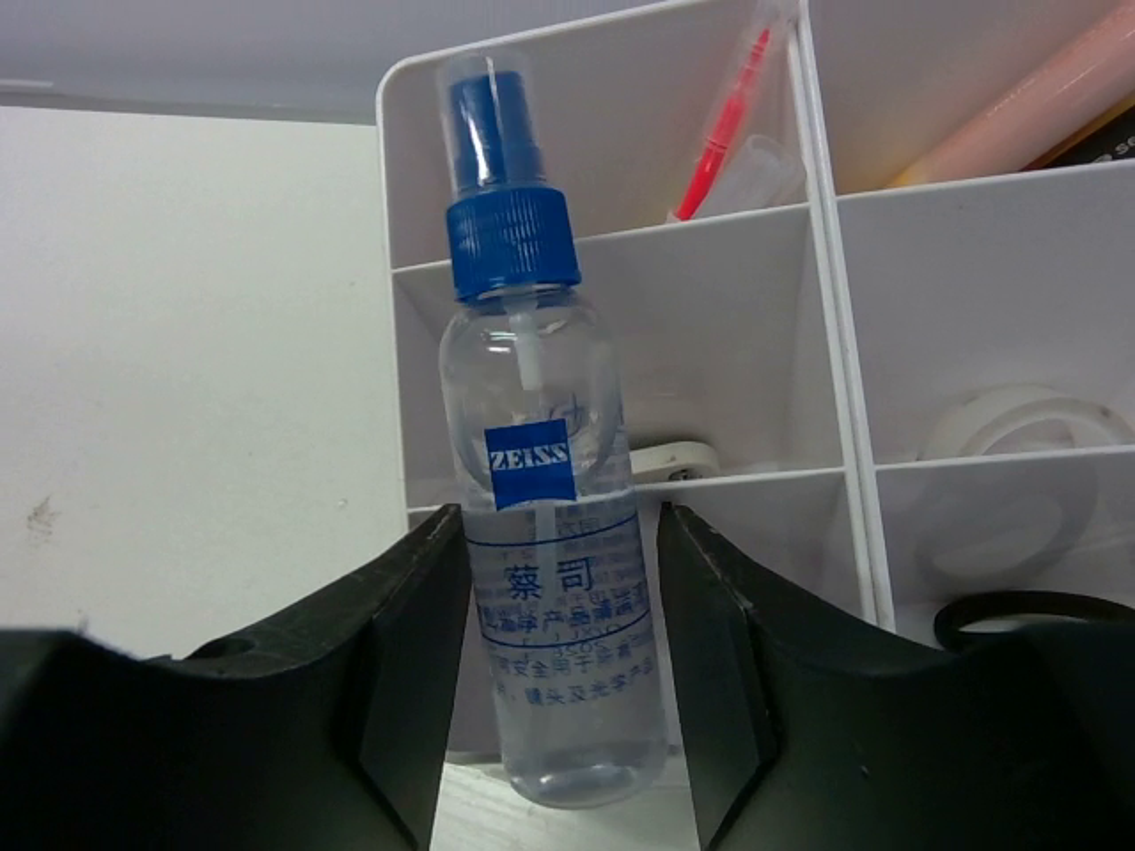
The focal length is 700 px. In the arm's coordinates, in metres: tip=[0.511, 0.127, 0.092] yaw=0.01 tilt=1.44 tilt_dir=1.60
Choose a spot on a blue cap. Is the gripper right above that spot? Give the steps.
Blue cap: pixel (513, 242)
Going straight down, the gripper lands at: (561, 520)
Gap right in the picture ≈ 0.002 m
Gap up in the picture ≈ 0.026 m
Picture right, in the arm's axes = (cos(yaw), sin(yaw)) = (cos(0.01), sin(0.01)) = (1.000, 0.010)
Picture up, in the arm's axes = (-sin(yaw), cos(yaw)) = (-0.010, 1.000)
Move = gap right × picture right + gap up × picture up = 0.002 × (1.000, 0.010) + 0.026 × (-0.010, 1.000) = (0.002, 0.026) m
Goal = tip + move = (0.511, 0.127) + (0.002, 0.026) = (0.513, 0.153) m
Length of the move = √(0.002² + 0.026²) = 0.026 m
Lined up (within 0.02 m)? 0.026 ≥ 0.02, so no
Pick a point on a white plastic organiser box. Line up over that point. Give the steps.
White plastic organiser box: pixel (834, 302)
Going straight down, the gripper lands at: (561, 520)
Gap right in the picture ≈ 0.059 m
Gap up in the picture ≈ 0.032 m
Picture right, in the arm's axes = (cos(yaw), sin(yaw)) = (cos(0.01), sin(0.01)) = (1.000, 0.010)
Picture up, in the arm's axes = (-sin(yaw), cos(yaw)) = (-0.010, 1.000)
Move = gap right × picture right + gap up × picture up = 0.059 × (1.000, 0.010) + 0.032 × (-0.010, 1.000) = (0.059, 0.033) m
Goal = tip + move = (0.511, 0.127) + (0.059, 0.033) = (0.570, 0.160) m
Length of the move = √(0.059² + 0.033²) = 0.068 m
Lined up before moving (within 0.02 m)? 0.068 ≥ 0.02, so no
